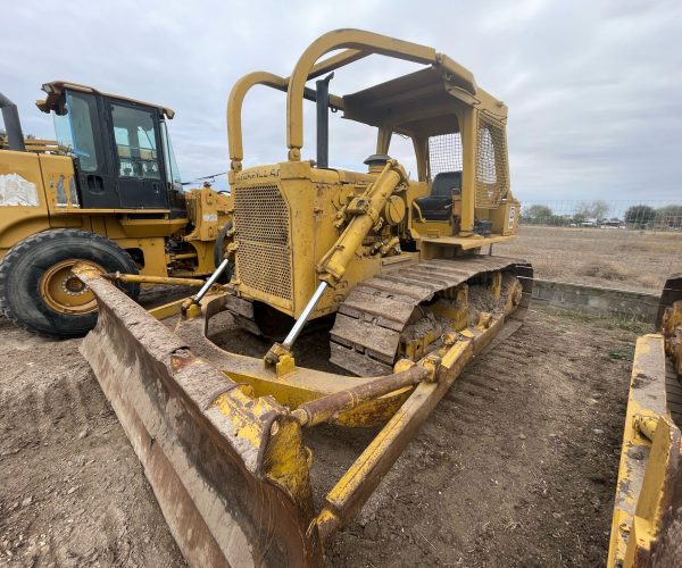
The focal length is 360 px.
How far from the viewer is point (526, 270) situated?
17.4 ft

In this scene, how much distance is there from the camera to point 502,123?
4.39 m

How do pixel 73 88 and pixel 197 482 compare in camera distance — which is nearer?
pixel 197 482

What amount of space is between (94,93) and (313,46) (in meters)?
4.44

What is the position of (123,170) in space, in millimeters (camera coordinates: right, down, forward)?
(-3317, -1723, 5418)

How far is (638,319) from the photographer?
17.7 ft

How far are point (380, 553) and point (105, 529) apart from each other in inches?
55.6

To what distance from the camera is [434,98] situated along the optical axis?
3.83 m

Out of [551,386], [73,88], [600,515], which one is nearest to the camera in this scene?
[600,515]

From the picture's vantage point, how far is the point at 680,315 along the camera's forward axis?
133 inches

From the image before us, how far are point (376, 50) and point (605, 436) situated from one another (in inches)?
134

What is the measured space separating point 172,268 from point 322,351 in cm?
416

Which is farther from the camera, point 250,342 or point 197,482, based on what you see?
point 250,342

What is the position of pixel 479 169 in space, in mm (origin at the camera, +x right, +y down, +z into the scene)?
(1541, -1275, 3969)

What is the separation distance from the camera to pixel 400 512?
6.55 feet

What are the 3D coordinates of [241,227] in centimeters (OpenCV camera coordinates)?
(-95, -54, 341)

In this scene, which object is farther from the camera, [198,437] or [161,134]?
[161,134]

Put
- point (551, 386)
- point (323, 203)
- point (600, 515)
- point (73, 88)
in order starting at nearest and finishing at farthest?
point (600, 515), point (323, 203), point (551, 386), point (73, 88)

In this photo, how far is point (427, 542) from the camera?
1.83 metres

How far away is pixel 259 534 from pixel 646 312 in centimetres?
641

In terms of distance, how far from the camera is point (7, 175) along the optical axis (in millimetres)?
4379

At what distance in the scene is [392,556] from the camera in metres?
1.75

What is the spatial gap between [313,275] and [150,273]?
4097 mm
